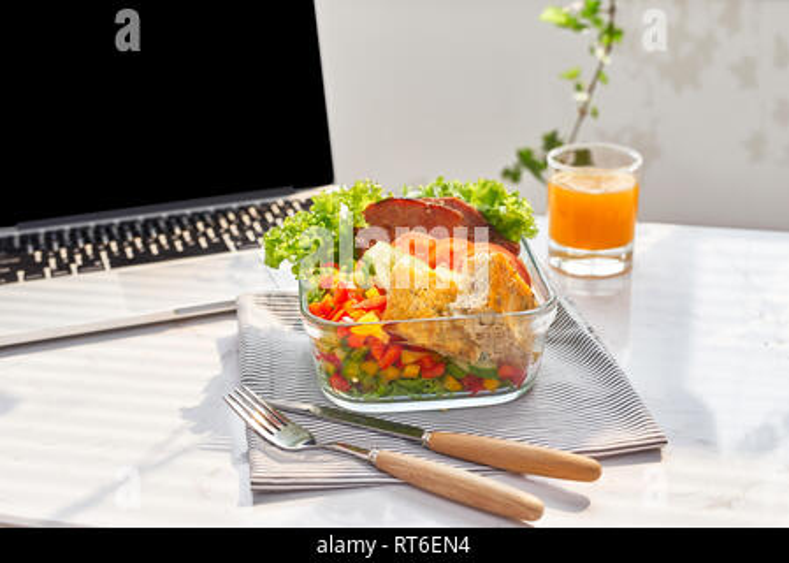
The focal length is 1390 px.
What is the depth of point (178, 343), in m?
0.945
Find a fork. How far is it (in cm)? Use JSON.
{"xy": [390, 461], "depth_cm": 78.2}
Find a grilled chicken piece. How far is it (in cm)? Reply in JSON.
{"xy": [463, 299], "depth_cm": 82.0}
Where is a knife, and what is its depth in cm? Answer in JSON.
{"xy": [466, 446], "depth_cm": 79.1}
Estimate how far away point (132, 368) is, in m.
0.915
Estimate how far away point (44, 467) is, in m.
0.814
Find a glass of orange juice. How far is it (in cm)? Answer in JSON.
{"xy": [593, 208], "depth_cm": 99.9}
